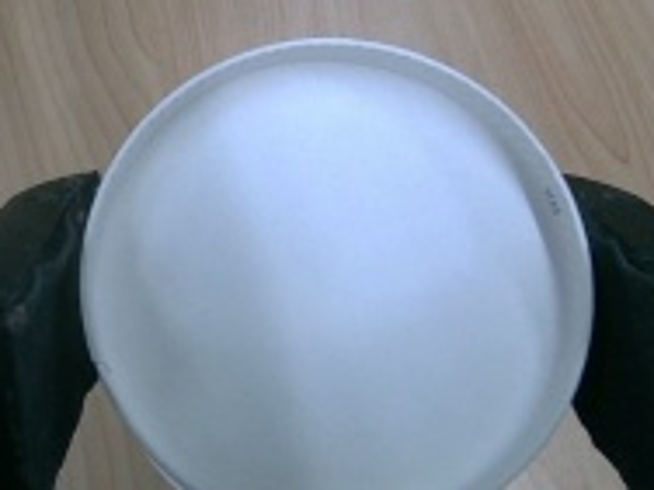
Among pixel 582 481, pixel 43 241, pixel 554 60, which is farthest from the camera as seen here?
pixel 554 60

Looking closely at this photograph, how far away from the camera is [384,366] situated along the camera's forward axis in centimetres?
8.2

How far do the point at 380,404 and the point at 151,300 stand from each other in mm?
27

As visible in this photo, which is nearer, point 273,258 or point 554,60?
point 273,258

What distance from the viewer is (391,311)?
0.083 metres

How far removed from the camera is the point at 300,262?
82 millimetres

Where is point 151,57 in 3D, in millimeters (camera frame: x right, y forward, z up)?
(-67, 277, 71)

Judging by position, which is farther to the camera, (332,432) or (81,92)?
(81,92)

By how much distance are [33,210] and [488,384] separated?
0.053m

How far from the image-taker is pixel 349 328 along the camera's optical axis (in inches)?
3.24

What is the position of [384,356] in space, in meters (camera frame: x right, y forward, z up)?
(0.006, 0.083, -0.012)

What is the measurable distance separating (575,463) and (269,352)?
20.5 centimetres

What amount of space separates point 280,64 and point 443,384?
0.039 m

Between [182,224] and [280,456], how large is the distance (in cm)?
2.7

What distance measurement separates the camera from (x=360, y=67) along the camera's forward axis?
0.273ft

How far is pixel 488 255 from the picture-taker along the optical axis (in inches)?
3.31

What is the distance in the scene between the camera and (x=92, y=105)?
27.1 cm

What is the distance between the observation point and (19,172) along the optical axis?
26.3 centimetres

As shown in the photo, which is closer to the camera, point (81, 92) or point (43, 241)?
point (43, 241)

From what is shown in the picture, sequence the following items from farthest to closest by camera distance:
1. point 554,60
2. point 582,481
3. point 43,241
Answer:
point 554,60 → point 582,481 → point 43,241

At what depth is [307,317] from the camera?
0.082 meters

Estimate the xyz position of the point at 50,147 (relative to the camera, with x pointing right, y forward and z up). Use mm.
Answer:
(-101, 266, 35)
